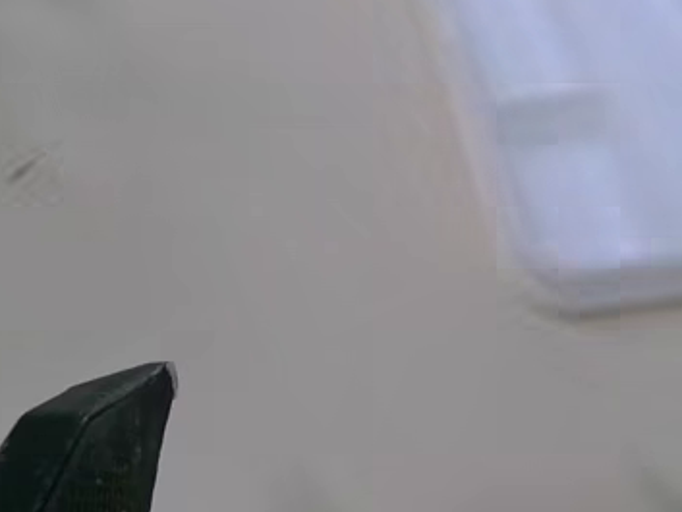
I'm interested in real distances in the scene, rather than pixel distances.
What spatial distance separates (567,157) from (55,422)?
0.188m

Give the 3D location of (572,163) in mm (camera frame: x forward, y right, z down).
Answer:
(229, 70, -28)

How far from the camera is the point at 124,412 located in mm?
85

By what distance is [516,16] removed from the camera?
269mm

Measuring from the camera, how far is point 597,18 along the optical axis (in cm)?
26.8

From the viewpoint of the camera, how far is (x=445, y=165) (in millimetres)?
231

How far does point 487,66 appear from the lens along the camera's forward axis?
255 mm

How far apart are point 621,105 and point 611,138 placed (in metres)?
0.016

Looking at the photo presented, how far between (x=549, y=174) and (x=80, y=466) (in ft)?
0.600

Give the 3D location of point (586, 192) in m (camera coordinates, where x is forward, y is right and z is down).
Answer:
(0.222, 0.072, -0.019)

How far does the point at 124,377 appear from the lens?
9.5cm

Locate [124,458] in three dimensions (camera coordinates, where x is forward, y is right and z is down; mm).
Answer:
(84, -24, 23)

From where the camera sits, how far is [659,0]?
0.894 ft

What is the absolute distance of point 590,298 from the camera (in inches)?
7.87

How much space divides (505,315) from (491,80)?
0.298 feet

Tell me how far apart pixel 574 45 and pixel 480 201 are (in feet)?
0.254

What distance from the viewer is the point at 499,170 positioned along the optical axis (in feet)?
0.749
